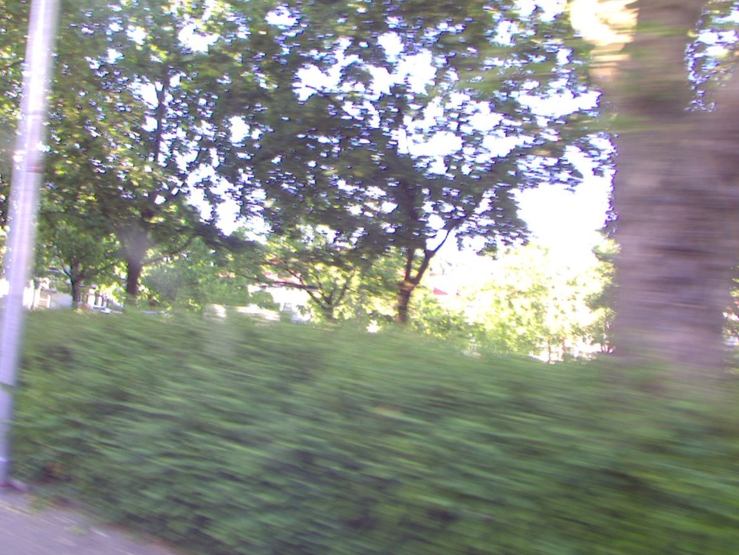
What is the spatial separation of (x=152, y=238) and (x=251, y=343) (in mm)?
19111

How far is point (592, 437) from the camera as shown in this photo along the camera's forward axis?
3.40 metres

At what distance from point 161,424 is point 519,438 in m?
2.45

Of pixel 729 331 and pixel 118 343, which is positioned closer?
pixel 729 331

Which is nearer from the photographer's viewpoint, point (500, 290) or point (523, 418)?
point (523, 418)

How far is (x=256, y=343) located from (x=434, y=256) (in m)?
11.0

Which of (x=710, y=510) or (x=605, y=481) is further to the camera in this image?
(x=605, y=481)

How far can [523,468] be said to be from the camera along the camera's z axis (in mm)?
3329

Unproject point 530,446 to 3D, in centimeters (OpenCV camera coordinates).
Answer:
(78, 79, 331)

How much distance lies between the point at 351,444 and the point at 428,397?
665 millimetres

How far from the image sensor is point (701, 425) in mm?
3143

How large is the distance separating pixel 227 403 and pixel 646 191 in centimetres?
260

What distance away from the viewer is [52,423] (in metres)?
4.56

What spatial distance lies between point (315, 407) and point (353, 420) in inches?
14.6

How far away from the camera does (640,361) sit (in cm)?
364

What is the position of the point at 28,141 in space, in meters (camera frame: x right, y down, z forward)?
(-2.48, -0.95, 4.79)

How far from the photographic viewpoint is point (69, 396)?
4802mm

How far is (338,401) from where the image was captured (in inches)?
154

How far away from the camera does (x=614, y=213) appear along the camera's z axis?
4011 millimetres

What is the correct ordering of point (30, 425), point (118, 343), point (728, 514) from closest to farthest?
point (728, 514)
point (30, 425)
point (118, 343)

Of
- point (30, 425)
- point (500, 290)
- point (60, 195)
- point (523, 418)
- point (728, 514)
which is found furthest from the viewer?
point (500, 290)

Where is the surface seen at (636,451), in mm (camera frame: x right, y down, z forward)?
(1253, 795, 3262)

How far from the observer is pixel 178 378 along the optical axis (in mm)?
5190
